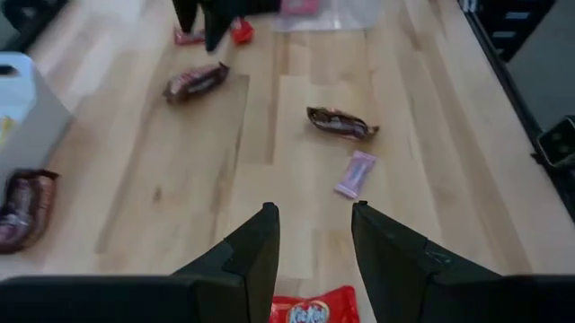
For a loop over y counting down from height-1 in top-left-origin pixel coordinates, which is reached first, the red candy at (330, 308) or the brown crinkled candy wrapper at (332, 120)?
the red candy
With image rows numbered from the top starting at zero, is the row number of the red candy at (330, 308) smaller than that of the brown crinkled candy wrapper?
no
